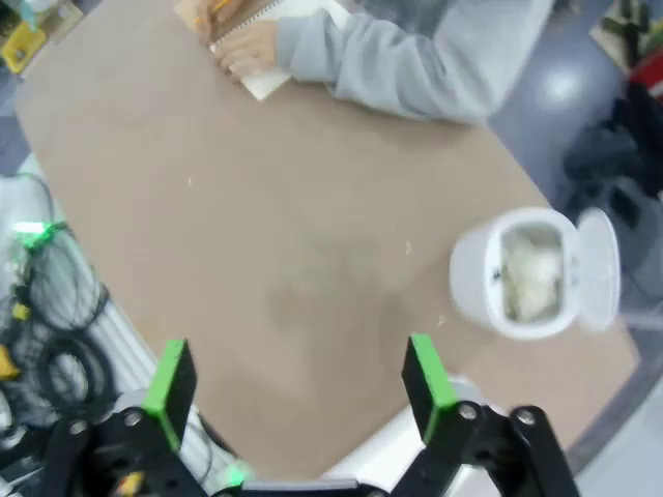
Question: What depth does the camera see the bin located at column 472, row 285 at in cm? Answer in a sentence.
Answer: Seen from the camera, the bin located at column 472, row 285 lies at a depth of 41 cm.

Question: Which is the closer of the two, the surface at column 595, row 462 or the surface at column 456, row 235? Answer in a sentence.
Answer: Of the surface at column 456, row 235 and the surface at column 595, row 462, the one nearer the lens is the surface at column 456, row 235.

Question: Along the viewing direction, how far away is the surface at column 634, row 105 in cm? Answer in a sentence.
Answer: Relative to the camera, the surface at column 634, row 105 sits at a depth of 93 cm.

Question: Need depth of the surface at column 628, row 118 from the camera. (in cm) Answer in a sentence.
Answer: Along the camera's viewing axis, the surface at column 628, row 118 is 98 cm out.

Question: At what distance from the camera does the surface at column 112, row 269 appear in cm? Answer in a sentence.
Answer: The range from the camera to the surface at column 112, row 269 is 52 cm.

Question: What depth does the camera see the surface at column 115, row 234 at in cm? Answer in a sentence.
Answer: The camera is separated from the surface at column 115, row 234 by 52 cm.

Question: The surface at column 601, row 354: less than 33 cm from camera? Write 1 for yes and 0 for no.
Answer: 0

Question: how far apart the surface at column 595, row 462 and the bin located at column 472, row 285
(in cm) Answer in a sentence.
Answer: The real-world distance between the surface at column 595, row 462 and the bin located at column 472, row 285 is approximately 171 cm.

